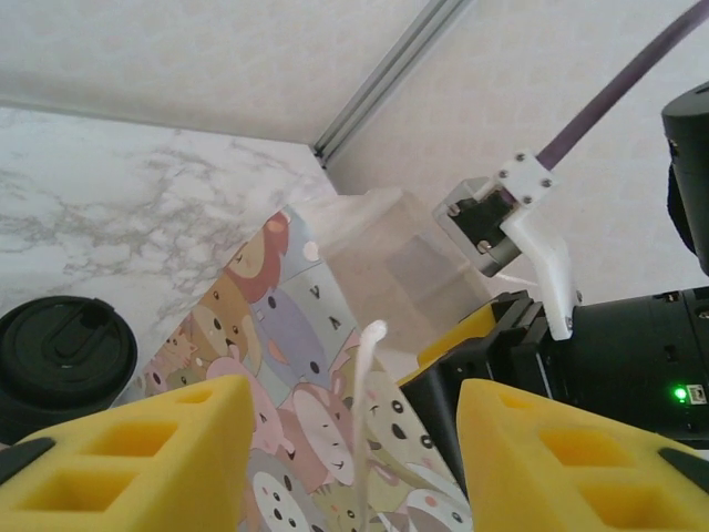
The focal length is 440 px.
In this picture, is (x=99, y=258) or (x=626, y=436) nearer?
(x=626, y=436)

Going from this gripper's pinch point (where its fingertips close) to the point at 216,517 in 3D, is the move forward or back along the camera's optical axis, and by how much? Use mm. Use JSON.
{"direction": "back", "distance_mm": 21}

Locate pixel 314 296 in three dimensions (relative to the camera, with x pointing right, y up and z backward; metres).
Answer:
(-0.017, -0.014, -0.189)

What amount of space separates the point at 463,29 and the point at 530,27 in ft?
0.334

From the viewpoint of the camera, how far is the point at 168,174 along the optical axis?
20.87 inches

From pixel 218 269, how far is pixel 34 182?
0.636 feet

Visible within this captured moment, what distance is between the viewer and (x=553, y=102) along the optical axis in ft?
1.931

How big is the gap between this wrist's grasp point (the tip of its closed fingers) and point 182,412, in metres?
0.037

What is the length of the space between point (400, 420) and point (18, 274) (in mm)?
357

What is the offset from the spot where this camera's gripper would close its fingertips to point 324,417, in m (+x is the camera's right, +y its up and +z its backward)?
(-0.015, -0.042, -0.109)

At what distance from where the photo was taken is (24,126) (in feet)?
1.441

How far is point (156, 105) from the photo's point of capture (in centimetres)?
56.5

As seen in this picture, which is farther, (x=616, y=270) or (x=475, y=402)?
(x=616, y=270)

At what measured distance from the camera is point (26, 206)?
39.6 cm

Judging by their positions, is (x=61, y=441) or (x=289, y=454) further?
(x=289, y=454)

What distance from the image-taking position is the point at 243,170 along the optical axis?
62.5cm

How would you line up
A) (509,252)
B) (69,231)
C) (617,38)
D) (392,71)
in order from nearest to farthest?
(509,252) → (69,231) → (617,38) → (392,71)

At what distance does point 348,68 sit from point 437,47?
145 millimetres

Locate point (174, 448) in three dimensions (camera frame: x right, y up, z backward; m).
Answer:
(-0.026, -0.027, -0.063)

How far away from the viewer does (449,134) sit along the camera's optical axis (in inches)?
27.17

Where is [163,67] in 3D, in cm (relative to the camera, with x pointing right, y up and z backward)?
(-22.9, 23.8, -52.0)

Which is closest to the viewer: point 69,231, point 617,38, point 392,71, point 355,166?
point 69,231

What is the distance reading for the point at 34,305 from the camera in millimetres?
292

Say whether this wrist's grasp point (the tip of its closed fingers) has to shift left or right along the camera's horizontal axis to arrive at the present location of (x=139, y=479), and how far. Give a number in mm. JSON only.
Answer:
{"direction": "left", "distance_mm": 29}

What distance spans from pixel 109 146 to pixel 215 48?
6.94 inches

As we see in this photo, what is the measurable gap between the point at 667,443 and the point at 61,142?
55.3 centimetres

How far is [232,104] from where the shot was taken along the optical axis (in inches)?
24.85
